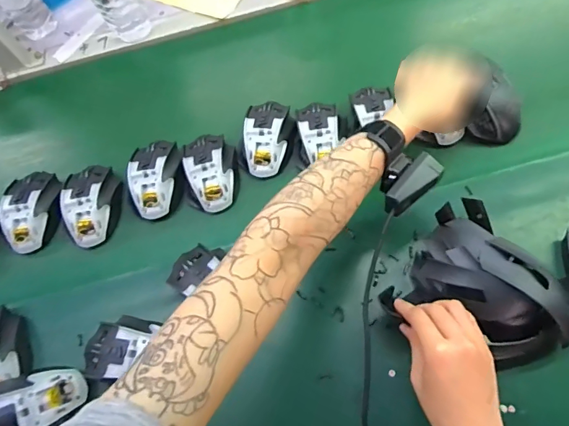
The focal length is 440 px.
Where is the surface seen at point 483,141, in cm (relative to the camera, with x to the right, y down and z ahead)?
(26.2, -9.4, 56.1)

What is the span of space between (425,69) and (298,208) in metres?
0.297

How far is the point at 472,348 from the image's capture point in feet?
1.196

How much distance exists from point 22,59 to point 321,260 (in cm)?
62.0

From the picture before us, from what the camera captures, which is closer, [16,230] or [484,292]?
[484,292]

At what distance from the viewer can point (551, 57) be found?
655mm

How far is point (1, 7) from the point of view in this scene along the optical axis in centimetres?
71.7

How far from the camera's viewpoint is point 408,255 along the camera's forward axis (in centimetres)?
51.2

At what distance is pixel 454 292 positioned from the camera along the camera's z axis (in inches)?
16.80

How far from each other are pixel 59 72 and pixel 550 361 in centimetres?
82.0

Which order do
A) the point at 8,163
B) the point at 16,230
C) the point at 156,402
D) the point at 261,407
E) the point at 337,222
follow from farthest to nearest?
the point at 8,163
the point at 16,230
the point at 261,407
the point at 337,222
the point at 156,402

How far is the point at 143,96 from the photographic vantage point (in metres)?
0.746

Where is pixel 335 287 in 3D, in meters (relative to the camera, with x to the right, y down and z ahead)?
(0.063, 0.090, 0.529)

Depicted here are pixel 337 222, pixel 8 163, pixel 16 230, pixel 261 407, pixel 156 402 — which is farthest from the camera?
pixel 8 163

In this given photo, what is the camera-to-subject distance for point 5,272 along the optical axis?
23.34 inches

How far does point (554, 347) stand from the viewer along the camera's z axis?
440 millimetres

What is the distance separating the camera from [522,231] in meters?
0.504

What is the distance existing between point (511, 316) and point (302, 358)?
0.238 m

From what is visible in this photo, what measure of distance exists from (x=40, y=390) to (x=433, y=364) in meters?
0.397

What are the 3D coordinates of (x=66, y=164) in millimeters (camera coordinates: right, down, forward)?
(-357, -80, 725)

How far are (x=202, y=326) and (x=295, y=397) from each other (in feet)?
0.859

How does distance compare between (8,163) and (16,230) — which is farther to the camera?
(8,163)

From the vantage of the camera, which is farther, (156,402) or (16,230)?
(16,230)
